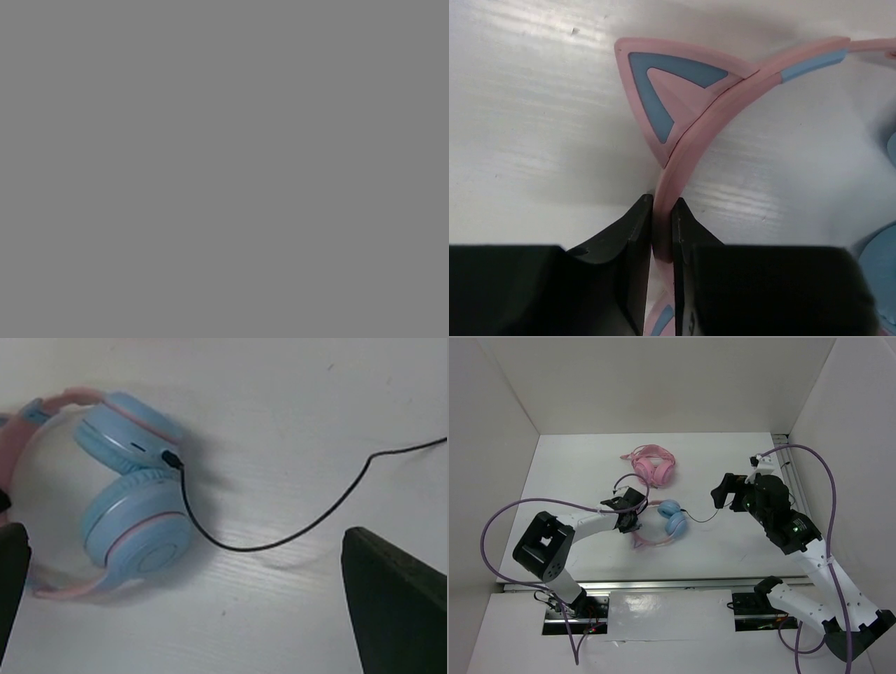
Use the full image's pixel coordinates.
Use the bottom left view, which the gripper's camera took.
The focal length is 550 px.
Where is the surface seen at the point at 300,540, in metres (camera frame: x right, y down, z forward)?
(0.058, 0.025, 0.419)

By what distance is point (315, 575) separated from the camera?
1.348 feet

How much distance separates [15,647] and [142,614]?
12.3cm

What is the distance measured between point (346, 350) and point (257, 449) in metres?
0.11

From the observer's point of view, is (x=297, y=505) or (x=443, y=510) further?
(x=297, y=505)

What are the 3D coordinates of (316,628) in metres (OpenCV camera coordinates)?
(0.066, 0.087, 0.404)

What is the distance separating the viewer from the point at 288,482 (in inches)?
16.93

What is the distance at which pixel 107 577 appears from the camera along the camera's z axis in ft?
1.32

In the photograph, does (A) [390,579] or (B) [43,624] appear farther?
(B) [43,624]

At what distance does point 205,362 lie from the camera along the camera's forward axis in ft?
1.54

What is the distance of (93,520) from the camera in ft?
1.31

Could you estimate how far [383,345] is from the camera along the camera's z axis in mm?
427

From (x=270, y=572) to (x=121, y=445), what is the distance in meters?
0.15

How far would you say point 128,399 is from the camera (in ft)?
1.34

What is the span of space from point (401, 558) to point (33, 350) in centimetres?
49.9

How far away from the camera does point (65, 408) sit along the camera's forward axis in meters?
0.51
